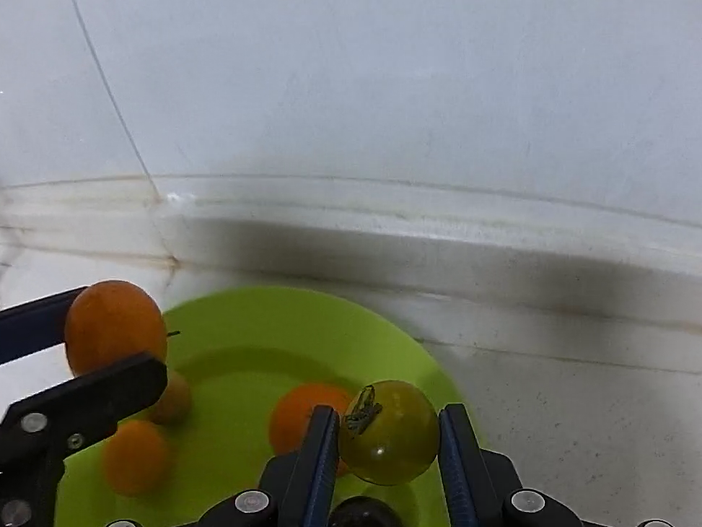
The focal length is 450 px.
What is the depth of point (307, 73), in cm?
16.6
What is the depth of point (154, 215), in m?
0.242
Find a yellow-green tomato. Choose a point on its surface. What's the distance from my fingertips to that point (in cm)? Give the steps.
Where the fingertips would meet: pixel (391, 420), depth ≈ 12.9 cm
Yellow-green tomato: pixel (387, 434), depth ≈ 11.0 cm
Ahead = object depth - fingertip depth = 11.0 - 12.9 = -1.9 cm
Right of the fingertips ≈ -0.1 cm
Down from the fingertips ≈ -0.2 cm
Distance = √(ahead² + right² + down²) = √((-1.9)² + (-0.1)² + (-0.2)²) = 1.9 cm
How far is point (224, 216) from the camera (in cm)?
23.3
